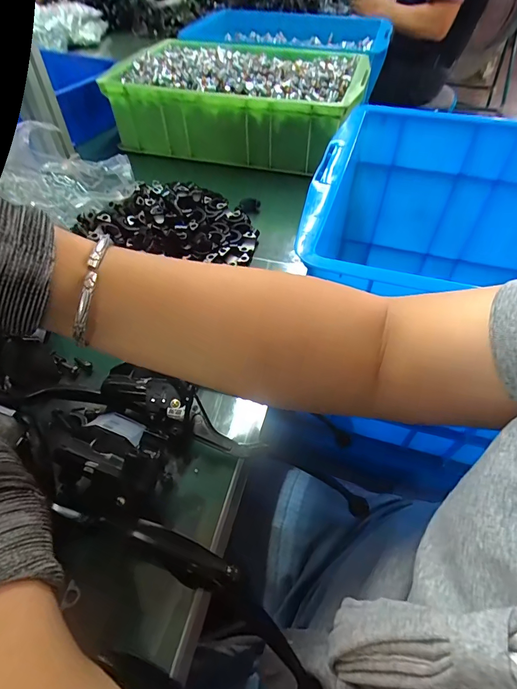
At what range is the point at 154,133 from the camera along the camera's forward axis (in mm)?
628

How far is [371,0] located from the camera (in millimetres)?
891

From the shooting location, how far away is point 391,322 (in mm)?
252

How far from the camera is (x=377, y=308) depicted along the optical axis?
25.7 centimetres

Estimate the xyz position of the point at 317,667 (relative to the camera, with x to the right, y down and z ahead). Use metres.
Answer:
(0.039, 0.211, 0.250)

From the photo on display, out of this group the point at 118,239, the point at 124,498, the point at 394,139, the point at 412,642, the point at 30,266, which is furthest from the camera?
the point at 394,139

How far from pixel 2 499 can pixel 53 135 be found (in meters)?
0.532

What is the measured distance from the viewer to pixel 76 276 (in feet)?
0.647

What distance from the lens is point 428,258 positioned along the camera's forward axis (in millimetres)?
664

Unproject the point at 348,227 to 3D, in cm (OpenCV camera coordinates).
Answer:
(15.4, -20.0, 65.3)

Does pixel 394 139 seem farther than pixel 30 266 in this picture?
Yes

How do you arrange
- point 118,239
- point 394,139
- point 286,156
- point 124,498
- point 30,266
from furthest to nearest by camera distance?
point 286,156, point 394,139, point 118,239, point 124,498, point 30,266

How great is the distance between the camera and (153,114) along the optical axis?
1.971 feet

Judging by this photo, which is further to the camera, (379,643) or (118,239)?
(118,239)

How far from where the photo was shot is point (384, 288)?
305 mm

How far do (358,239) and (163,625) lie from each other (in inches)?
23.62

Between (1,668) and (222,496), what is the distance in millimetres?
172

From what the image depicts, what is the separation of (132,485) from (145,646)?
0.556 feet

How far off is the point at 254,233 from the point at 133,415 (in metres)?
0.280

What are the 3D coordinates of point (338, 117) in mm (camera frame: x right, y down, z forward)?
(111, -315, 528)

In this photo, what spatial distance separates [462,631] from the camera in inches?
5.43

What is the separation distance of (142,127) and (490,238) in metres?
0.592

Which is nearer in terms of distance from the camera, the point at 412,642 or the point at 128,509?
the point at 412,642
